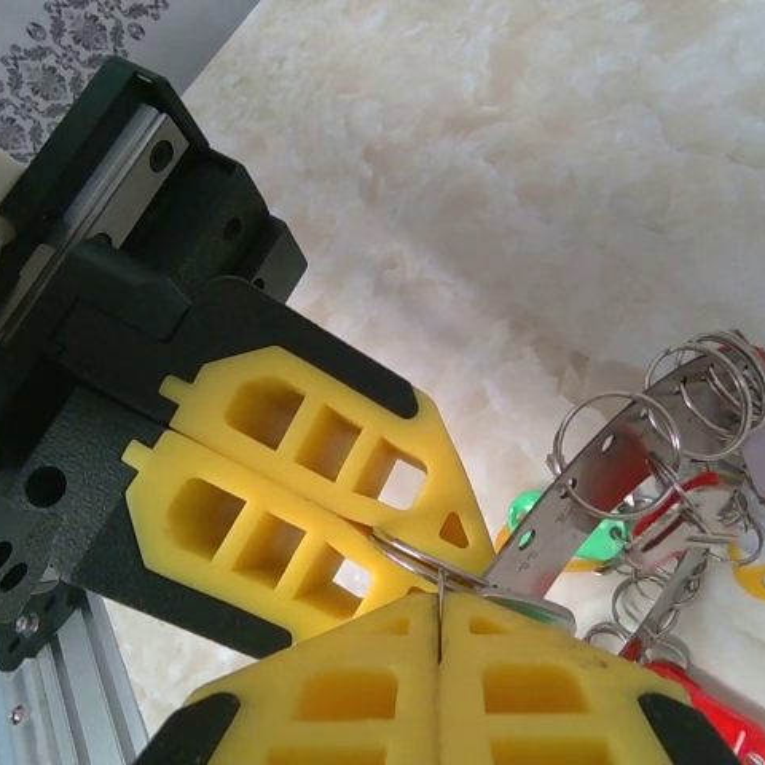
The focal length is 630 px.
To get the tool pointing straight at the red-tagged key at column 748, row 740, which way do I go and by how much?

Just 9.5 centimetres to the right and 10.8 centimetres down.

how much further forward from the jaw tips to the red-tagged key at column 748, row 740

Around 5.6 centimetres forward.

